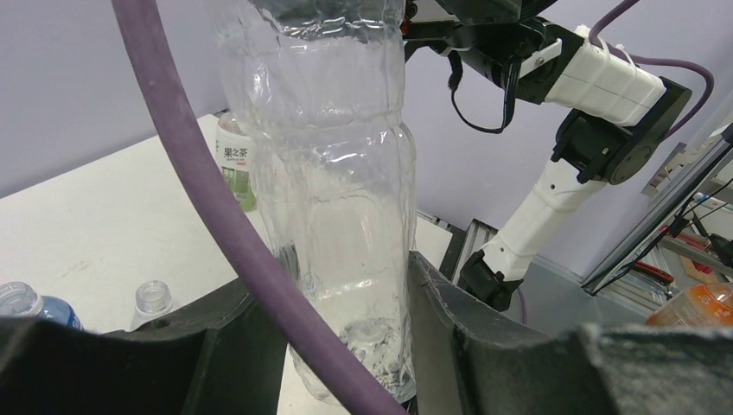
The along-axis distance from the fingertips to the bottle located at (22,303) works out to 49 mm.
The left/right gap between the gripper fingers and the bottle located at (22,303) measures 274 mm to the left.
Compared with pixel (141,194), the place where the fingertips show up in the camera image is lower.
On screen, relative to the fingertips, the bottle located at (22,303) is lower.
